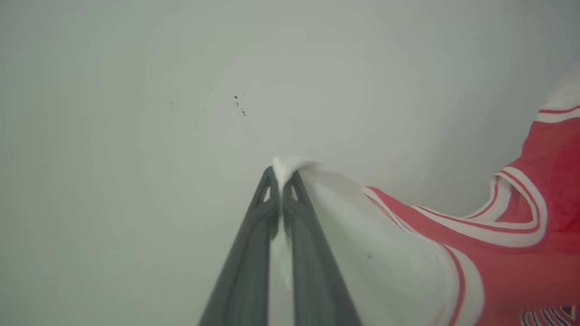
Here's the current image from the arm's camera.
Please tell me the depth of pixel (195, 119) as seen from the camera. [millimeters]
407
